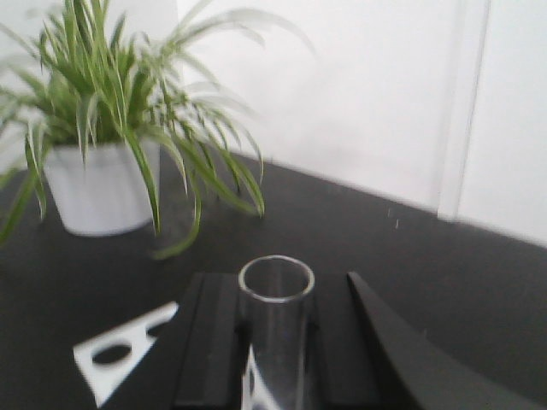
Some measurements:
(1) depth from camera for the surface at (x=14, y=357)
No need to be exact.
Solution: about 0.38 m
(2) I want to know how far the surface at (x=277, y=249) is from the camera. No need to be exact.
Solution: about 0.56 m
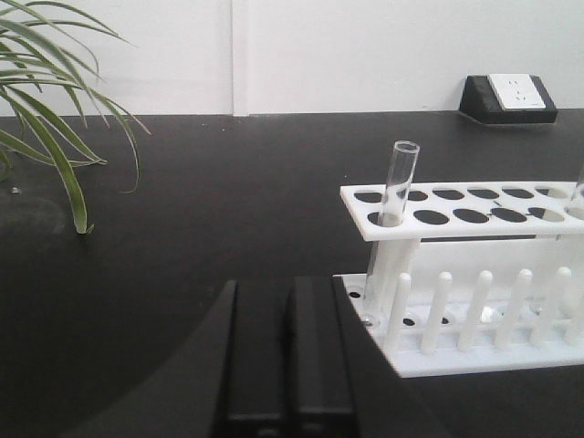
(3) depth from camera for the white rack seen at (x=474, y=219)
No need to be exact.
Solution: about 0.32 m
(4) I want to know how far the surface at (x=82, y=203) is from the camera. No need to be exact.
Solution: about 0.47 m
